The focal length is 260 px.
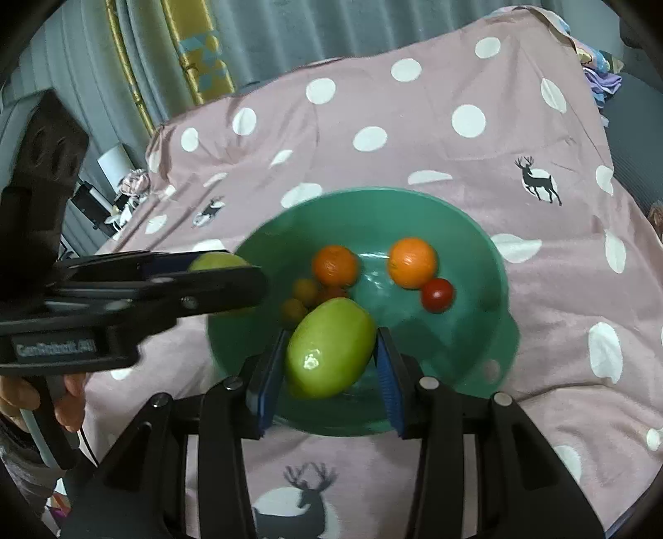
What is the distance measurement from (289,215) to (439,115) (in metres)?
0.386

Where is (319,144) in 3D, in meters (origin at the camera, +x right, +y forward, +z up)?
(-0.028, 0.489, 0.266)

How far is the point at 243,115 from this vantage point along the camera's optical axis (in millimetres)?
516

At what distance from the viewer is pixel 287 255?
0.246m

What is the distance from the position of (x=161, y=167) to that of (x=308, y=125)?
1.526 feet

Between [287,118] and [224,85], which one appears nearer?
[287,118]

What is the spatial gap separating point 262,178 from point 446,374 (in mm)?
472

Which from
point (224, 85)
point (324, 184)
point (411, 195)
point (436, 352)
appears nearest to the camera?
point (436, 352)

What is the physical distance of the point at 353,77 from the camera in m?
0.448

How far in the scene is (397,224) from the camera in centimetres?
23.2

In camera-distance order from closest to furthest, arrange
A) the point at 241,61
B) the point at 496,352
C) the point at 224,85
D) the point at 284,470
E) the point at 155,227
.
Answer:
the point at 496,352, the point at 284,470, the point at 155,227, the point at 241,61, the point at 224,85

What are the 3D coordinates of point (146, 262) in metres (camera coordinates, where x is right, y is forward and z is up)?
(-0.110, 0.120, 0.005)

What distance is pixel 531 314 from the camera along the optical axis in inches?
7.08

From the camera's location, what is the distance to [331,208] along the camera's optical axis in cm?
24.1

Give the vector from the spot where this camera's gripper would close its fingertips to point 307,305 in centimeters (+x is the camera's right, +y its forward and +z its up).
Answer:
(-2.5, 10.5, 0.5)

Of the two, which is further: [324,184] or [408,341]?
[324,184]

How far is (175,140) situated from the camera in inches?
22.47

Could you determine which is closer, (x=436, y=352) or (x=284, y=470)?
(x=284, y=470)

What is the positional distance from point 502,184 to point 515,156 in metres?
0.088

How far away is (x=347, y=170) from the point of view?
41.5 centimetres

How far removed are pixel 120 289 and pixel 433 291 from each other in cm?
20.5

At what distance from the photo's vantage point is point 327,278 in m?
0.235

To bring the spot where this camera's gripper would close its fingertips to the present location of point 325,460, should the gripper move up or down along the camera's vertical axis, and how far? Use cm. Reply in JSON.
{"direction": "down", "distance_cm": 9.7}

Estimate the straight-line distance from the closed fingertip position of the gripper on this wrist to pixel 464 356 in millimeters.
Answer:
102

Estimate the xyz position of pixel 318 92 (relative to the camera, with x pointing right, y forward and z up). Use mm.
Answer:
(-33, 474, 405)

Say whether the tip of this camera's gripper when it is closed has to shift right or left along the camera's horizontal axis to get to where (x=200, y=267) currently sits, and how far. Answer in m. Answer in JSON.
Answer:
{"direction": "left", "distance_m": 0.067}

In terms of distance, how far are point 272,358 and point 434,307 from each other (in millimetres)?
149
